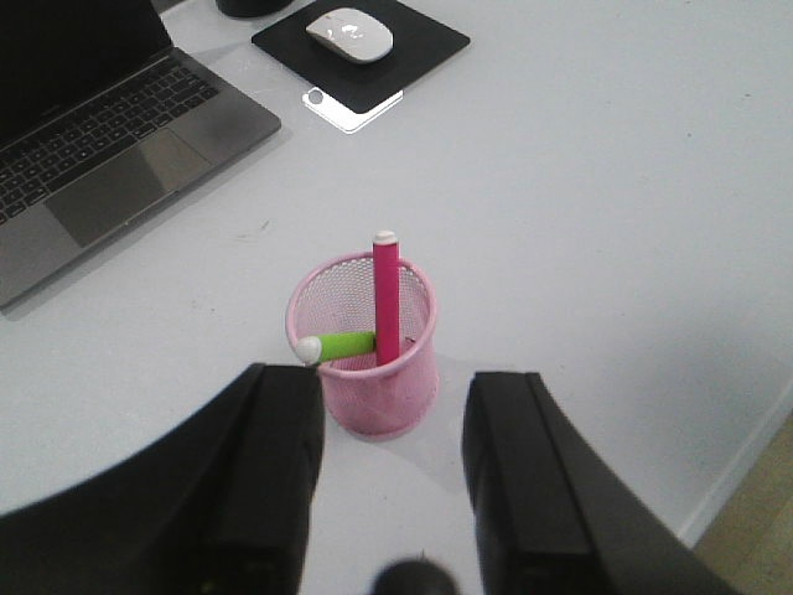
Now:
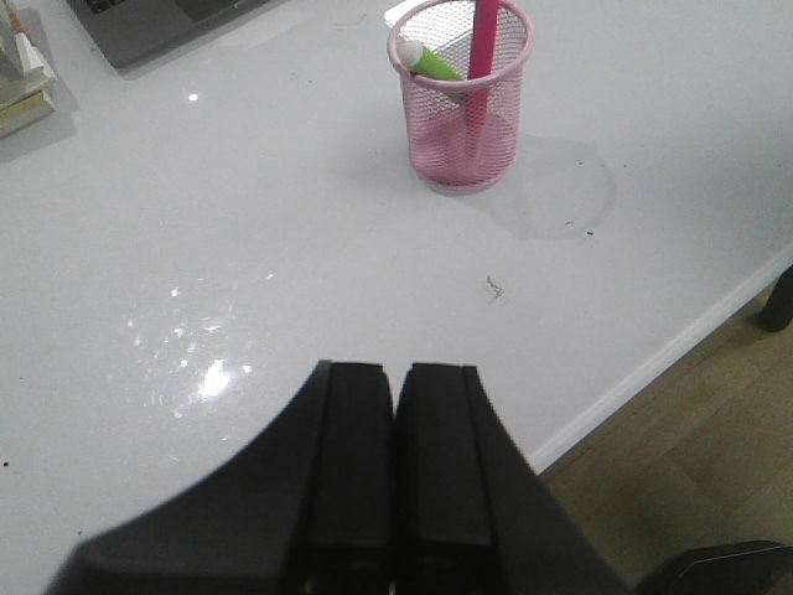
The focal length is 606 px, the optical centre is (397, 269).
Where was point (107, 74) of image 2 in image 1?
out of view
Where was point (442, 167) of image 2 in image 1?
[362, 422]
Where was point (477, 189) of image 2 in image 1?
[401, 433]
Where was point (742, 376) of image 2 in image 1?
hidden
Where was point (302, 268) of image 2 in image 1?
hidden
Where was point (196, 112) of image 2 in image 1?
[88, 354]
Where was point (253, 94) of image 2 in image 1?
[153, 328]
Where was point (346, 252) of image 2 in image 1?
hidden
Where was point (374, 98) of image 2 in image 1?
[284, 323]
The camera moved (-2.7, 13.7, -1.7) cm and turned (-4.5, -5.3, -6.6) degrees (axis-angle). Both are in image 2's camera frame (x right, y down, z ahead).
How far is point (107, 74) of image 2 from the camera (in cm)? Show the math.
Match in image 1: out of view, so can't triangulate
Depth by eye: about 56.0 cm
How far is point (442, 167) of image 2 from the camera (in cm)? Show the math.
Match in image 1: (362, 422)
Lens distortion: small
Without the rotation = (362, 422) rotated by (4.5, 5.3, 6.6) degrees = (404, 370)
Shift in y = 370 - 167 = 203 px
Pixels from centre = 370 - 269 = 101 px
Depth = (focal length * move down - pixels from centre * move ahead) / shift = (606 * 13.7 - 101 * (-1.7)) / 203 = (8302.2 - (-171.7)) / 203 = 8473.9 / 203 = 41.7 cm
